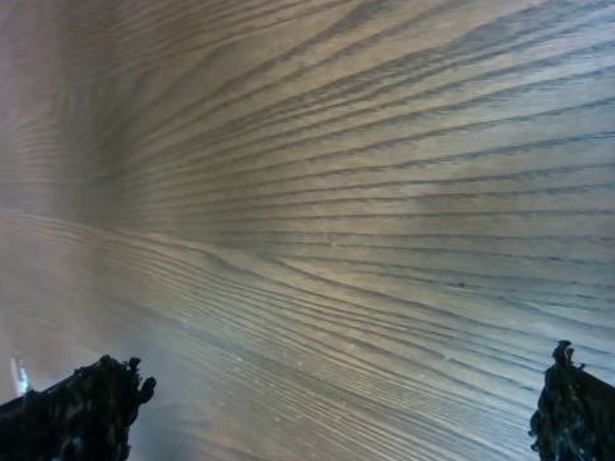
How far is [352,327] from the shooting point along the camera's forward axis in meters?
0.22

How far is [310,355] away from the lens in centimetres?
25.0

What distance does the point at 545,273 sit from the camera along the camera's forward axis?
5.77 inches

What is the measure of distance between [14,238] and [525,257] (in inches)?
27.42

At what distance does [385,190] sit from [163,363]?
0.30 metres

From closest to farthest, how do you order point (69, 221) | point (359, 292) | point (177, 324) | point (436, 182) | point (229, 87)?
point (436, 182)
point (359, 292)
point (229, 87)
point (177, 324)
point (69, 221)

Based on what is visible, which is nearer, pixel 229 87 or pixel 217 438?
pixel 229 87

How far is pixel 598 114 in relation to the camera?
0.406 feet

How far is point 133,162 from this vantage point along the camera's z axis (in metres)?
0.34

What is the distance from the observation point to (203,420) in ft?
1.22

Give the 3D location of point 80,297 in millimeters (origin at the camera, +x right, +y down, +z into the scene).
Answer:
(-260, 77, 504)

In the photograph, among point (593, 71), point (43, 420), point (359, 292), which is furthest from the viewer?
point (359, 292)

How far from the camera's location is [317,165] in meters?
0.21

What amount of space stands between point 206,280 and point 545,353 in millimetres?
224

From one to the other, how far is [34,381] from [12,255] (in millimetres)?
278

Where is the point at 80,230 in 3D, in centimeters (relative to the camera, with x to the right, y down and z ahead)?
(-23.1, 0.0, 44.8)

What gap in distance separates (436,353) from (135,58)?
27.2cm

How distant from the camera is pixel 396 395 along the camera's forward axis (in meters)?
0.21

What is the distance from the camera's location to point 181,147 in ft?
0.94

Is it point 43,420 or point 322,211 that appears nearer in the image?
point 43,420

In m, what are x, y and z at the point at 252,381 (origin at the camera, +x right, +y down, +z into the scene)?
(-0.038, 0.107, 0.300)

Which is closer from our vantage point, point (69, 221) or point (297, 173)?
point (297, 173)

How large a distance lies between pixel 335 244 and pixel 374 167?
0.05m
